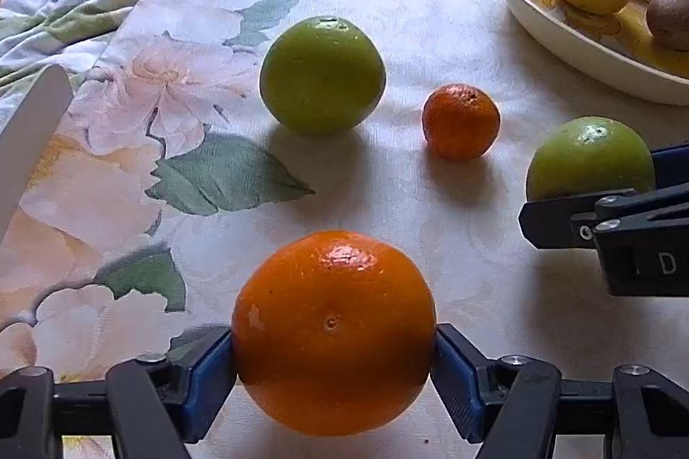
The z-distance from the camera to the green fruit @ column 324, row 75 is twenty-two centimetres.
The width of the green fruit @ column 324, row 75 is five centimetres.
